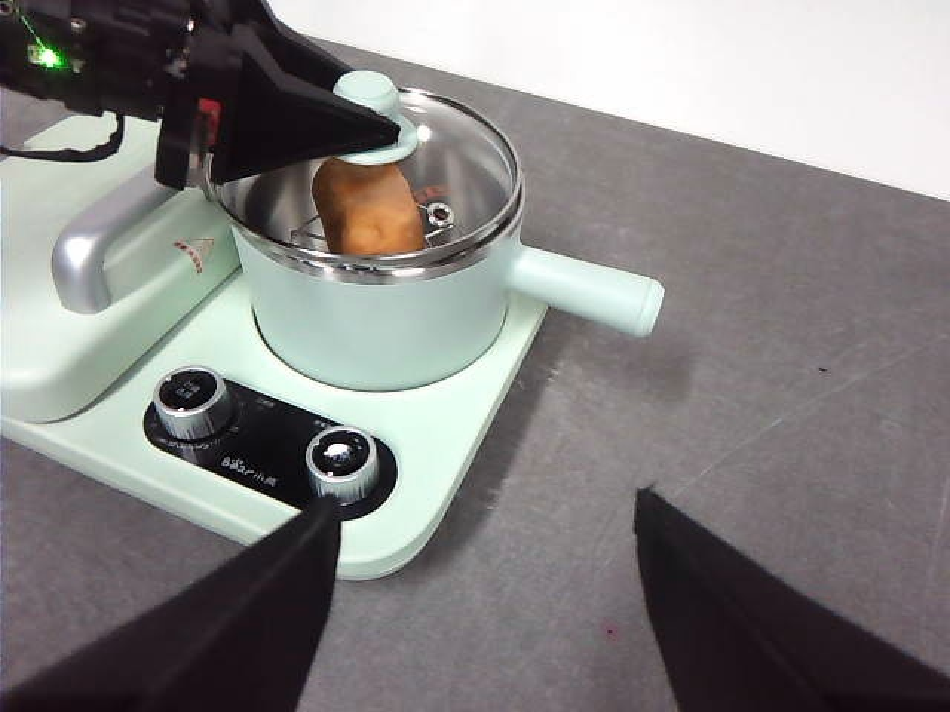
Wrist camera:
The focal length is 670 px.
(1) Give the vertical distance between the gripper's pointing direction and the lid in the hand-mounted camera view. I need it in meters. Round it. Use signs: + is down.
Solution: -0.03
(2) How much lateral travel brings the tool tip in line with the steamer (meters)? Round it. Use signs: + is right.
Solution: -0.05
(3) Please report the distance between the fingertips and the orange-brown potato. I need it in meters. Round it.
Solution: 0.26
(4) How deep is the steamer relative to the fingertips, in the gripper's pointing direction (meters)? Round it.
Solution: 0.21
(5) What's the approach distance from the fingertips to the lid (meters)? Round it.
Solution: 0.30
